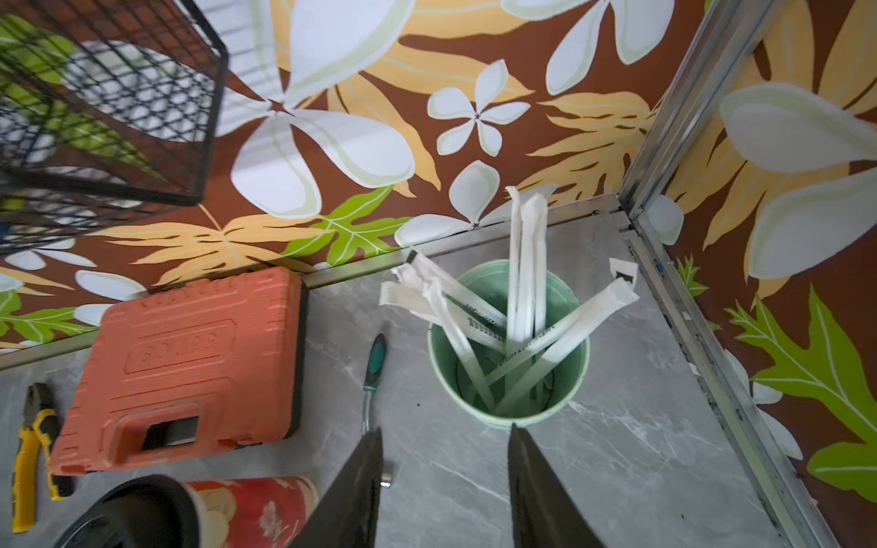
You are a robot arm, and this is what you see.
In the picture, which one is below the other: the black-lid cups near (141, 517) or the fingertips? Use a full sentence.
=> In the picture, the black-lid cups near (141, 517) is below the fingertips.
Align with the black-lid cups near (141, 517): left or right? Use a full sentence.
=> The side of the gripper that the black-lid cups near (141, 517) is on is the left.
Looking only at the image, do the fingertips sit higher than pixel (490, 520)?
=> Yes.
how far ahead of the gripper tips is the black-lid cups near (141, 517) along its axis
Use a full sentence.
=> The along-axis distance from the fingertips to the black-lid cups near (141, 517) works out to 0.032 metres.
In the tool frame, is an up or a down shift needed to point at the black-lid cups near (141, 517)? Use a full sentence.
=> In the gripper's own frame, pointing straight at the black-lid cups near (141, 517) requires the gripper to move down.
